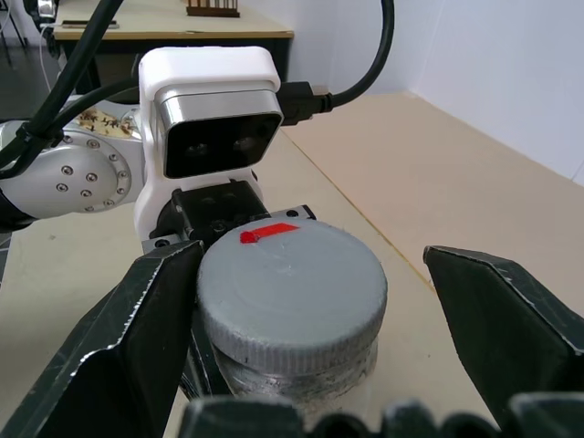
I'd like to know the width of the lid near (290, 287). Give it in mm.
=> Best guess: 44 mm.
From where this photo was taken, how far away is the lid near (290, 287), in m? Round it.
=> Approximately 0.08 m.
